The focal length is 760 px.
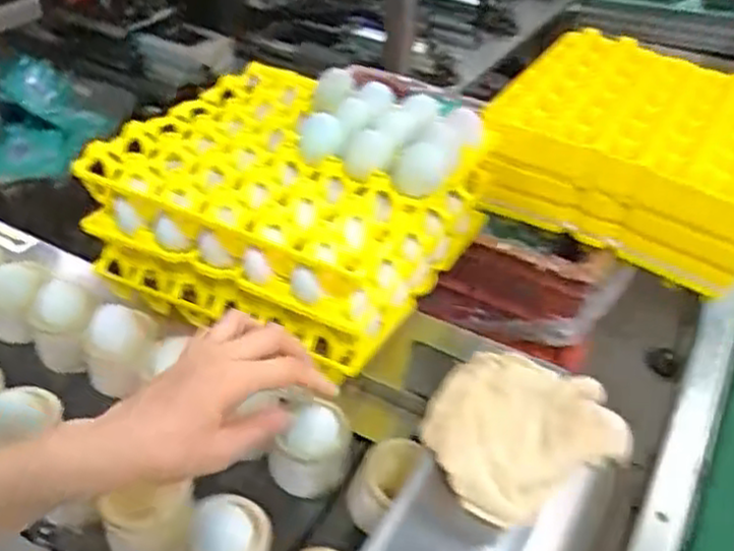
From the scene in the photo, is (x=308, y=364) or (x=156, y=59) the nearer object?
(x=308, y=364)

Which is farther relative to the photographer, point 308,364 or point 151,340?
point 151,340

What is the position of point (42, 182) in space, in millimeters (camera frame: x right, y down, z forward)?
(-673, -193, 1569)

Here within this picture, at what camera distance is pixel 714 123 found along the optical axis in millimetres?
813

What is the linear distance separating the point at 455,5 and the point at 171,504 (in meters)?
1.759

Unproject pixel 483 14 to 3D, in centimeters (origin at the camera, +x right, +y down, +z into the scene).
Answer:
(31.5, -70.5, 204.6)

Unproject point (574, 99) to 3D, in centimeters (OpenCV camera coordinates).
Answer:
(22.0, -18.7, 80.1)

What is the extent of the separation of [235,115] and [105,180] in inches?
6.86

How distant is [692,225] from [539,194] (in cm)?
15.8

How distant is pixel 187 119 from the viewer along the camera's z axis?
2.427 ft

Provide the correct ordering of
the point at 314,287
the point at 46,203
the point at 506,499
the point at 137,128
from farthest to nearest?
the point at 46,203
the point at 137,128
the point at 314,287
the point at 506,499

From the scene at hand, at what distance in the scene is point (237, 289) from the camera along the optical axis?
2.190ft

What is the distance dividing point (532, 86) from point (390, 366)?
1.224 feet

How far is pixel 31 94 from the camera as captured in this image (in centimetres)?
178.0

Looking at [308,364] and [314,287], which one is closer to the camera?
[308,364]

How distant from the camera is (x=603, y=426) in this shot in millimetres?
554

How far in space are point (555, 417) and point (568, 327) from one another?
0.926 feet

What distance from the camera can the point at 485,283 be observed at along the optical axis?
836mm

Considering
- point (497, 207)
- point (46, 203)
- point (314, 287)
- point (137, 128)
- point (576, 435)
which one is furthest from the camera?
point (46, 203)

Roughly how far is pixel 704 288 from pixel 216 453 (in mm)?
545

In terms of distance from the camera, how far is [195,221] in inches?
24.73

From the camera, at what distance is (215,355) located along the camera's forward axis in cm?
48.3

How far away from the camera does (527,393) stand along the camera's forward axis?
0.553 meters
